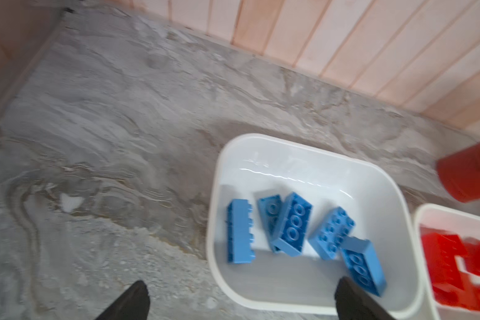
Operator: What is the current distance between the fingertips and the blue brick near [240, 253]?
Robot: about 12.1 cm
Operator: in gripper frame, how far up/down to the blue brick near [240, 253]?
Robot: down by 7.9 cm
